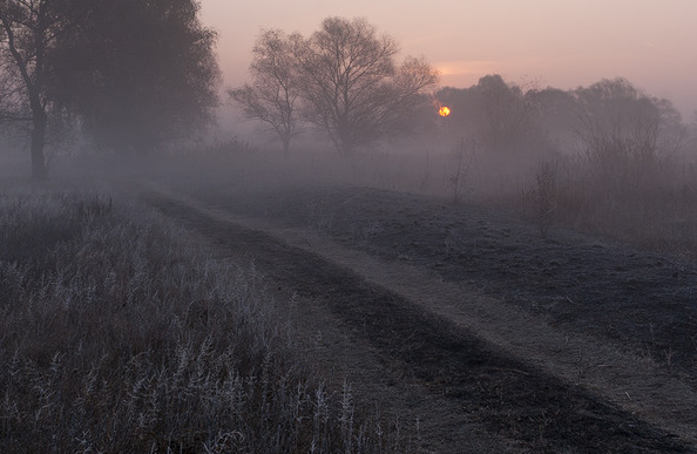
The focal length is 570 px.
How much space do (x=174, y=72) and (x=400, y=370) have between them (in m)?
32.1

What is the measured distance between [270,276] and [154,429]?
233 inches

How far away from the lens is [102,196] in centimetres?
1890

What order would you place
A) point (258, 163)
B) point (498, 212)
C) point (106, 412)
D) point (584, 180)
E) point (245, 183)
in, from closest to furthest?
1. point (106, 412)
2. point (498, 212)
3. point (584, 180)
4. point (245, 183)
5. point (258, 163)

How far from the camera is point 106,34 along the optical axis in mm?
29653

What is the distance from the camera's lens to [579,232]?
12.3 m

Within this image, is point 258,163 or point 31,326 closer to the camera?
point 31,326

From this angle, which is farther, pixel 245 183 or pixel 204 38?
pixel 204 38

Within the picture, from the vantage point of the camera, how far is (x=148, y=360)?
15.5 feet

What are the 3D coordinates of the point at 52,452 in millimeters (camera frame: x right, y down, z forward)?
(-1713, 1304, 3091)

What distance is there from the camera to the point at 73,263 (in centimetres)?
819

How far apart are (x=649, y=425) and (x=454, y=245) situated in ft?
21.2

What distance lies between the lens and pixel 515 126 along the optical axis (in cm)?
3151

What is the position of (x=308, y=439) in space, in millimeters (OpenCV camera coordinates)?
(-294, 1461, 3928)

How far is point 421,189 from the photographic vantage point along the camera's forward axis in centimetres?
2248

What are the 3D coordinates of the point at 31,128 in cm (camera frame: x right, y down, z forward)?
(-1824, -567, 3024)

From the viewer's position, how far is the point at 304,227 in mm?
14529

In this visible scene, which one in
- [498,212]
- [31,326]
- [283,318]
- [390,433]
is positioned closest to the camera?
[390,433]

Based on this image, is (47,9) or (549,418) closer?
(549,418)

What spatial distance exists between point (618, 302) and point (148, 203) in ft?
50.2

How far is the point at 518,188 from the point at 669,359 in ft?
43.4

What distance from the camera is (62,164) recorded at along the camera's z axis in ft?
141

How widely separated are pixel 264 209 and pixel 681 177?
1293 centimetres
